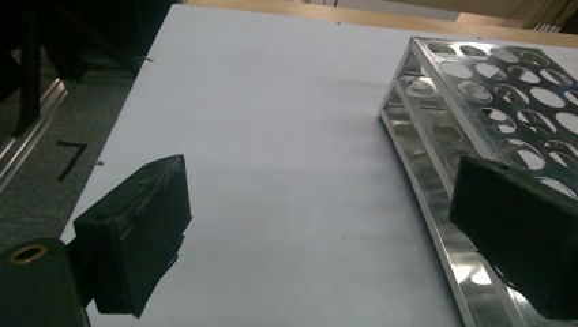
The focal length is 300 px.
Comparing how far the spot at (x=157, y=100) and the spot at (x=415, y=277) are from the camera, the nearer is the spot at (x=415, y=277).
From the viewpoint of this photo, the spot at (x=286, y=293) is 5.9 inches away.
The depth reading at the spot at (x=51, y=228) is 32.7 inches.
